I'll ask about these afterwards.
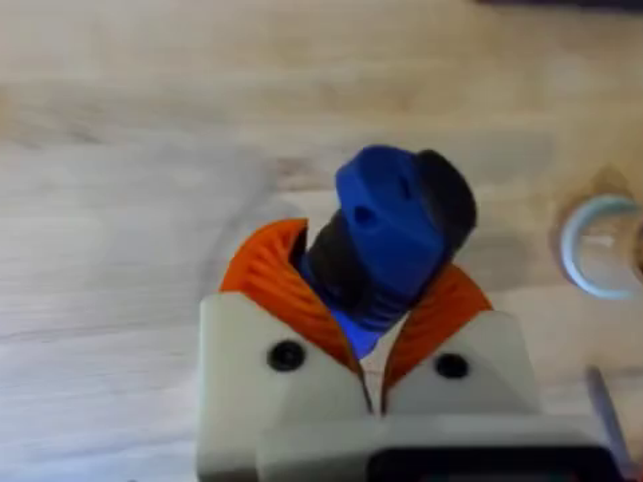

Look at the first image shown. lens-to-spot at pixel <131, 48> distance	36.7 cm
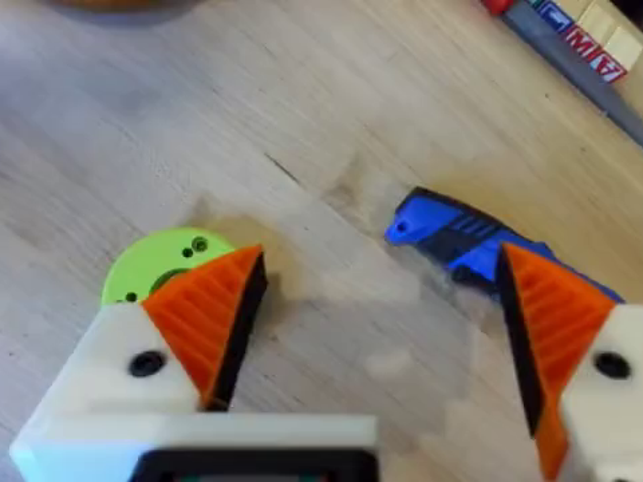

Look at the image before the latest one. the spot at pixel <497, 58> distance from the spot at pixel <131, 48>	27.8 cm
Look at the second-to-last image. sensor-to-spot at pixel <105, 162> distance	37.3 cm
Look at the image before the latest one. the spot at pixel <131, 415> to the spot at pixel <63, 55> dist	26.8 cm
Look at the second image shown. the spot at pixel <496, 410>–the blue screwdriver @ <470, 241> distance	12.8 cm
